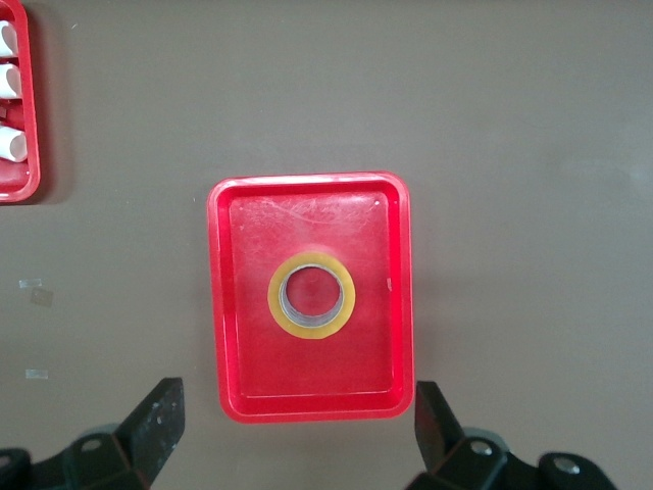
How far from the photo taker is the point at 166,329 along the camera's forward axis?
0.559 m

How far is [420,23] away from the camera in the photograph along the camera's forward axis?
0.528 m

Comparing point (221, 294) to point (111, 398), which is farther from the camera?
point (111, 398)

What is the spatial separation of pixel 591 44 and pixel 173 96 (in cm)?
57.1

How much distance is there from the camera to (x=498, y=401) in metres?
0.567

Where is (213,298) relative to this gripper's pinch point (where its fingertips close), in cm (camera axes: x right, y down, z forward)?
(-14.3, 0.9, 36.1)

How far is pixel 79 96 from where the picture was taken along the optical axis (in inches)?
21.04

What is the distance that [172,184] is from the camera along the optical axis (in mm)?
544

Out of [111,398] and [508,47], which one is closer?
[508,47]

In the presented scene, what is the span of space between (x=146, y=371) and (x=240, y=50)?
0.467 meters

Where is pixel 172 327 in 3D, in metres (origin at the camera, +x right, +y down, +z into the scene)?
(-0.222, 0.114, 0.559)

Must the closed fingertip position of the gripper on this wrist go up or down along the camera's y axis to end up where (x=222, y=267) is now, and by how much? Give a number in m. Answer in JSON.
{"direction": "up", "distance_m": 0.031}

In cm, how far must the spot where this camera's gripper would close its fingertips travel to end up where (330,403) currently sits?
41.8

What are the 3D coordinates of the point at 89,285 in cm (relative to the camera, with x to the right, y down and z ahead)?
(-33.9, 5.5, 55.4)

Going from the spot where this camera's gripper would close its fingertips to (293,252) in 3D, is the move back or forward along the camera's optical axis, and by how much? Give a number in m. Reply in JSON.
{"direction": "forward", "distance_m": 0.386}

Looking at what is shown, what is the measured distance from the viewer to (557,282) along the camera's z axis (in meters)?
0.554

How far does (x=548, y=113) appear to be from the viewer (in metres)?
0.537

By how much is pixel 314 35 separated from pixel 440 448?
54.0 cm

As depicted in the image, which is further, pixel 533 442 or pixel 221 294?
pixel 533 442

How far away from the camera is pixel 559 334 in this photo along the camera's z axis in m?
0.559

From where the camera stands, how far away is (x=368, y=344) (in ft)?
1.834

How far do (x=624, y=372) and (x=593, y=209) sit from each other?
0.787 feet

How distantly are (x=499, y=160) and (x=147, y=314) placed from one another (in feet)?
1.763

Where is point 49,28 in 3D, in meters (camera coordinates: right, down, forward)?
(-0.377, -0.294, 0.528)

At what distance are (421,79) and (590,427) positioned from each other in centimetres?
55.4
